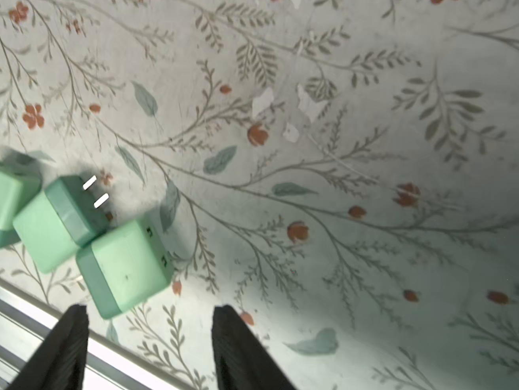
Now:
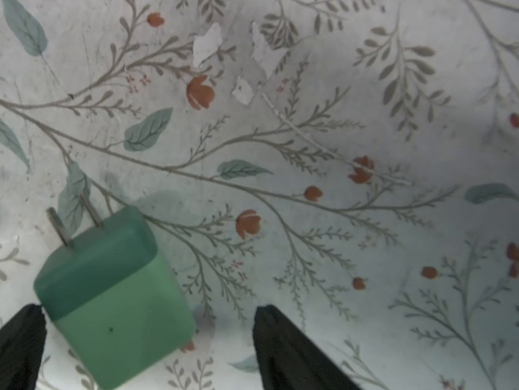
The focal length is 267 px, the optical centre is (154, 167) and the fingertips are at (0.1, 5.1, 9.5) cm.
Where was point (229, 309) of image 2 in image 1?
[283, 298]
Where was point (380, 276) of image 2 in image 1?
[434, 292]
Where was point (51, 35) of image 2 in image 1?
[160, 103]
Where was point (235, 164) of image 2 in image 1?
[286, 185]
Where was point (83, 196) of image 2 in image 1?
[175, 202]
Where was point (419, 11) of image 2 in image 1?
[459, 61]
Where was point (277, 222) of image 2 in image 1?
[324, 233]
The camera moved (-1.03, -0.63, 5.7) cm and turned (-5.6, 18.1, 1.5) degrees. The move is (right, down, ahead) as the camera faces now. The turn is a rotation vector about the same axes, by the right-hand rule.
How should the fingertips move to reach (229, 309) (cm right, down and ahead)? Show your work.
Same point in image 1: (283, 298)
Lens distortion: small
Without the rotation = (283, 298) rotated by (5.6, -18.1, -1.5) degrees = (190, 255)
Parallax in y = 255 − 309 = -54 px
Pixels from centre = 255 − 167 = 88 px
Depth = (focal length × move down − pixels from centre × move ahead) / parallax = (267 × (-0.63) − 88 × 5.7) / (-54) = (-168.21 − 501.6) / (-54) = -669.81 / (-54) = 12.4 cm
Right of the camera ≈ 3.5 cm
Down from the camera ≈ 6.2 cm
Offset = (right, down, depth) − fingertips = (3.5, 6.2, 12.4) − (0.1, 5.1, 9.5) = (3.4, 1.1, 2.9) cm
Would closing now pinch that exact spot? no
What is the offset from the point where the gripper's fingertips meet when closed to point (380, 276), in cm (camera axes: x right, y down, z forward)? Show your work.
Same point in image 1: (434, 292)
Lens distortion: small
Without the rotation = (434, 292) rotated by (5.6, -18.1, -1.5) degrees = (294, 234)
Parallax in x = 294 − 380 = -86 px
Pixels from centre = 294 − 154 = 140 px
Depth = (focal length × move right − pixels from centre × move ahead) / parallax = (267 × (-1.03) − 140 × 5.7) / (-86) = (-275.01 − 798) / (-86) = -1073.01 / (-86) = 12.5 cm
Right of the camera ≈ 10.6 cm
Down from the camera ≈ 4.7 cm
Offset = (right, down, depth) − fingertips = (10.6, 4.7, 12.5) − (0.1, 5.1, 9.5) = (10.5, -0.4, 3.0) cm
Would closing now pinch that exact spot? no
